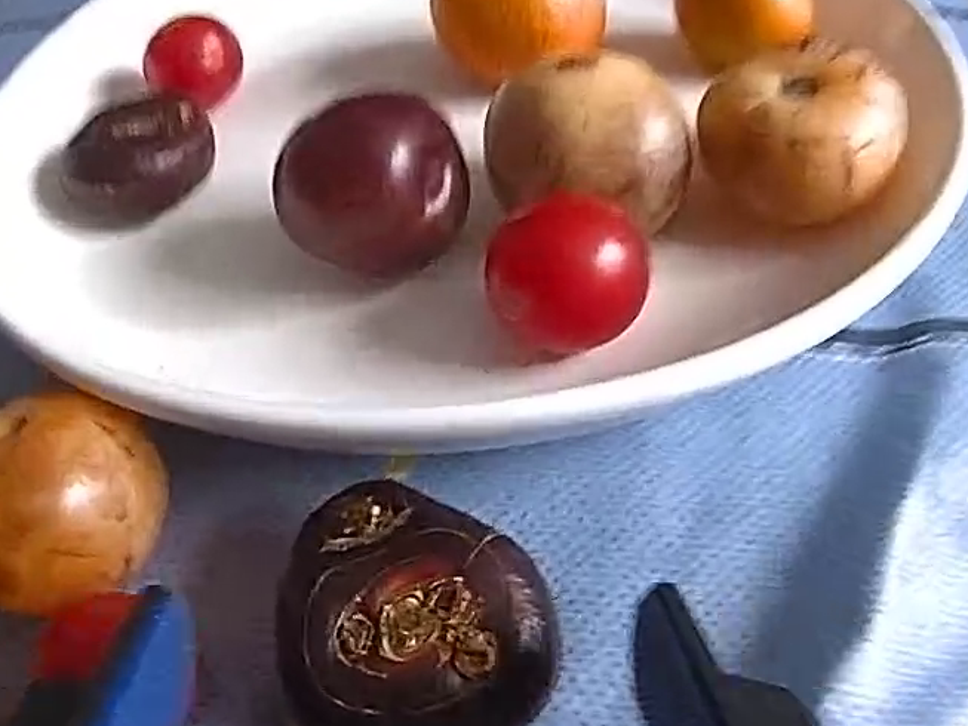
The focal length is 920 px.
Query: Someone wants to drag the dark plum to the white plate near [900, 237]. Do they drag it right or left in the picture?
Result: Right
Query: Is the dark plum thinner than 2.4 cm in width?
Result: No
